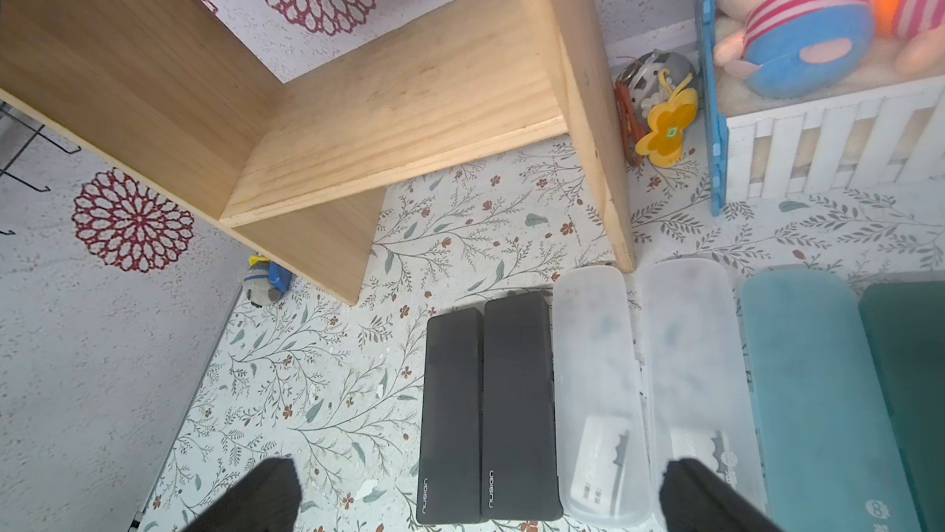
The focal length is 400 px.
Query: What sign is the dark green case seen at (935, 393)'s horizontal offset from centre if rightward counts as positive, negative or positive?
(A) positive
(B) negative
Result: A
Query: If the left and right halves of the photo were swapped, would the light blue case seen at (840, 502) end up in the left half?
(A) no
(B) yes
Result: B
